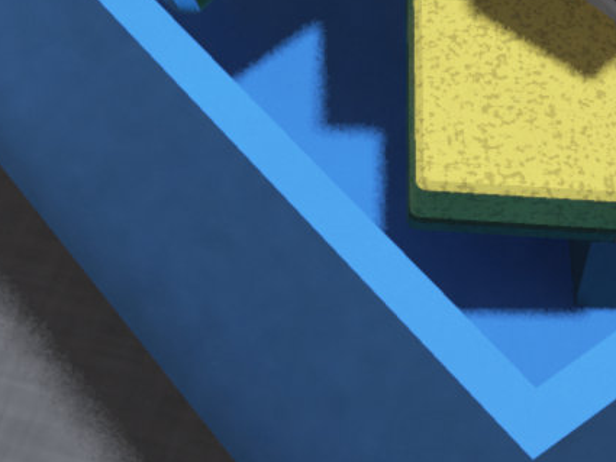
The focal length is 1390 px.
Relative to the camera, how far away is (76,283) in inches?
17.93

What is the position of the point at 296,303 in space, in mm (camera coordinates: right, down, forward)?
(-2, 15, 292)

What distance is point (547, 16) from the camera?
0.424 meters

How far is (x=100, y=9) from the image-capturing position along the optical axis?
0.973 feet

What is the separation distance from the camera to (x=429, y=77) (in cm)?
41.0

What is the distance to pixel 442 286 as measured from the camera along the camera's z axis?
450 mm

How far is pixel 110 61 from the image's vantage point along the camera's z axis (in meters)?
0.310

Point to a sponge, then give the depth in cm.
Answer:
(513, 100), 40.7 cm

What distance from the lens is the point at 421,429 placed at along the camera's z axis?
0.270 meters

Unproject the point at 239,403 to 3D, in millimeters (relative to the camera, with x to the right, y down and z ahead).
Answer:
(-18, 47, 377)

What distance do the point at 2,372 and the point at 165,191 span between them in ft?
0.447

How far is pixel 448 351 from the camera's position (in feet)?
0.803
